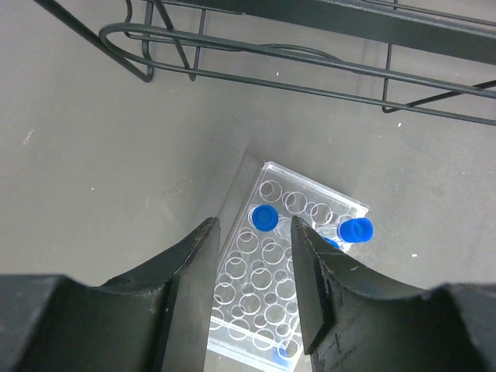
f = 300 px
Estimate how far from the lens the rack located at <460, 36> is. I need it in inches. Approximately 3.3 inches.
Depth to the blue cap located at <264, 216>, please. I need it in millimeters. Estimated at 145 millimeters.
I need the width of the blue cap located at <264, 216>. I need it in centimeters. Best guess: 1.3 centimeters.
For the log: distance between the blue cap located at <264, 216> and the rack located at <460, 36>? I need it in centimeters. They're about 9.8 centimeters apart.
